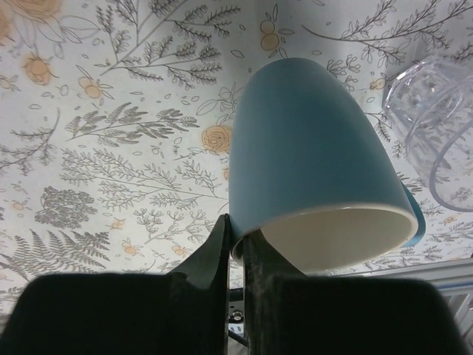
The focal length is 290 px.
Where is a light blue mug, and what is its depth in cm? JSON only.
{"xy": [314, 181], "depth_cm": 10.4}
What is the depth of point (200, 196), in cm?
29.2
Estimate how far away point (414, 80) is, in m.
0.222
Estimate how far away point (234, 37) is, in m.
0.201
